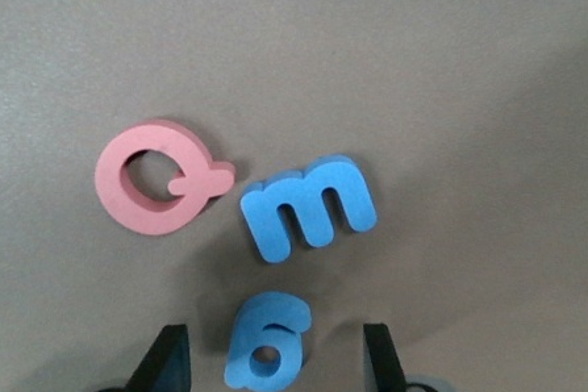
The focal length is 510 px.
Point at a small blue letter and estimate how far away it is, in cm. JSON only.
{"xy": [267, 342], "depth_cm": 16.1}
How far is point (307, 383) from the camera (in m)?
0.174
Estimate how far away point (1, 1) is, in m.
0.138
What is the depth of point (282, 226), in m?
0.151
